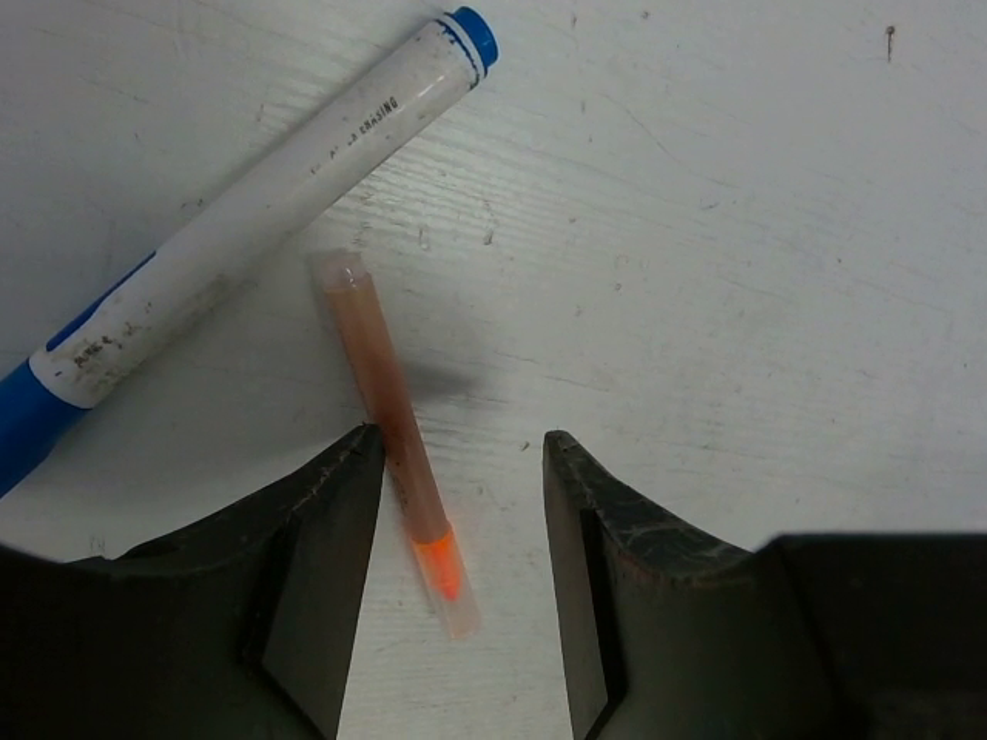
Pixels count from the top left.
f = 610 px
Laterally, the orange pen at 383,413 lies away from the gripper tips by 0.02 m to the left.
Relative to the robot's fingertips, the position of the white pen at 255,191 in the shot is higher.
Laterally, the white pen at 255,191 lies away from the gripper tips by 0.04 m to the left.
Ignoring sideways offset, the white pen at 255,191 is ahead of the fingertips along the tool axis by 0.02 m.
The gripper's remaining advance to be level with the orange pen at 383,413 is 0.01 m.
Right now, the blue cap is 0.09 m from the gripper tips.
